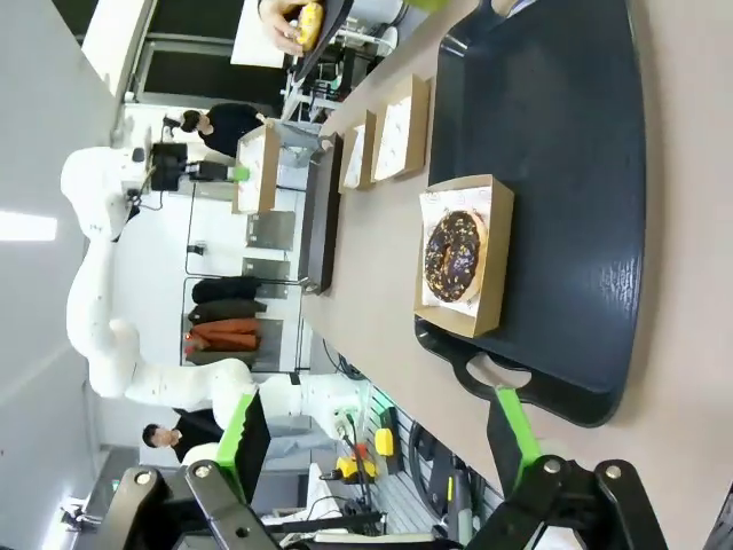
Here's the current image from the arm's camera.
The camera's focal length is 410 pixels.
What's the distance to the spot at pixel (184, 107) from the camera position? The spot at pixel (184, 107) is at a depth of 4.12 metres.
What's the distance to the spot at pixel (262, 249) from the camera position? The spot at pixel (262, 249) is at a depth of 4.40 metres.
What's the distance to the spot at pixel (100, 94) from the camera position? The spot at pixel (100, 94) is at a depth of 3.16 metres.
What's the distance to the spot at pixel (100, 167) from the camera position? The spot at pixel (100, 167) is at a depth of 0.61 metres.
What's the distance to the spot at pixel (677, 274) from the camera position? The spot at pixel (677, 274) is at a depth of 0.21 metres.
What's the distance to the spot at pixel (283, 282) from the camera position? The spot at pixel (283, 282) is at a depth of 4.49 metres.
Determine whether the spot at pixel (159, 414) is located at a distance greater than 5.1 metres from the camera. Reply YES or NO. NO
How distant is the spot at pixel (159, 414) from the spot at pixel (184, 107)? The spot at pixel (184, 107) and the spot at pixel (159, 414) are 3.48 metres apart.
